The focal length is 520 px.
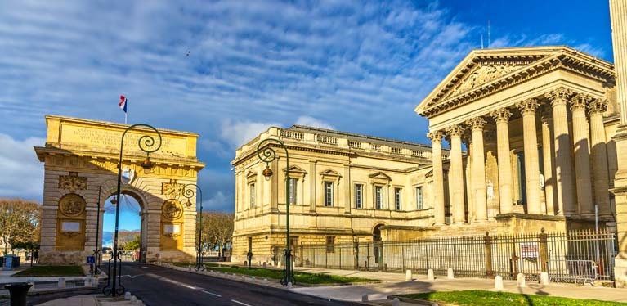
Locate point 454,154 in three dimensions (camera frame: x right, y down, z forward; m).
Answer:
(12.00, 0.10, 44.12)

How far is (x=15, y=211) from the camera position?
7475 centimetres

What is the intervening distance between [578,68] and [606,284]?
19116 mm

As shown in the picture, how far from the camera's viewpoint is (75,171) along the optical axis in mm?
46219

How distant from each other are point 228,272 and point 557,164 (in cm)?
2384

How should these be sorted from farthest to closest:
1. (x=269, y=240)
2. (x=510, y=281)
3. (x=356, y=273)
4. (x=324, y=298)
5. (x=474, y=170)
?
(x=269, y=240), (x=474, y=170), (x=356, y=273), (x=510, y=281), (x=324, y=298)

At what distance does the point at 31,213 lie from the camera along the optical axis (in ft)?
256

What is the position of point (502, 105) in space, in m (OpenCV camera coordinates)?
(14.29, -3.56, 39.34)

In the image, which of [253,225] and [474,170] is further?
[253,225]

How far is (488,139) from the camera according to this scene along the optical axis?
4581 centimetres

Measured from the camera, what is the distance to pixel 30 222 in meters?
77.3

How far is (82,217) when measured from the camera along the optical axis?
4638cm

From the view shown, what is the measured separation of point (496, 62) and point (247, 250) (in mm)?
32295

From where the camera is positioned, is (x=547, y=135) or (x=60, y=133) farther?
(x=60, y=133)

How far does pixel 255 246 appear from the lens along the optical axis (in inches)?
2116

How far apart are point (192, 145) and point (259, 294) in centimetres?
3422

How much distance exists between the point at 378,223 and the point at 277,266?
52.2ft

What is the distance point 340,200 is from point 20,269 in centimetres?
3095

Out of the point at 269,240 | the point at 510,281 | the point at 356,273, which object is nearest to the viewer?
the point at 510,281

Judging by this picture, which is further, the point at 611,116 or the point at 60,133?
the point at 60,133

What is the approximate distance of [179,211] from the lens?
51469 mm

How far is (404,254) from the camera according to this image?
116 ft

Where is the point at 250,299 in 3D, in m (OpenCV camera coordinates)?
(-2.31, 5.36, 19.08)
